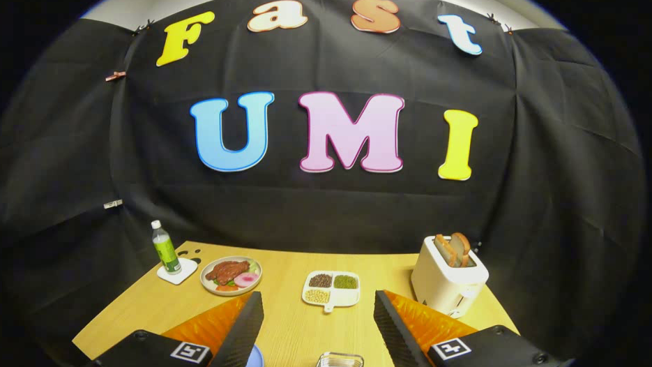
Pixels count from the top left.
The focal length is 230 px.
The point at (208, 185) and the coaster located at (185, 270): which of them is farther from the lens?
point at (208, 185)

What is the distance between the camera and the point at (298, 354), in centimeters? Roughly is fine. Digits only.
33

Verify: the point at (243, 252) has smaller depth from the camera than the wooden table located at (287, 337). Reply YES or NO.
NO

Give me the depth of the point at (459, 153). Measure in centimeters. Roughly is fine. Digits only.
78

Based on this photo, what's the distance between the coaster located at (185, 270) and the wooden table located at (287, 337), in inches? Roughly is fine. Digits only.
19

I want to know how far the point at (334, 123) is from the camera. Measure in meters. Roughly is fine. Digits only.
0.77

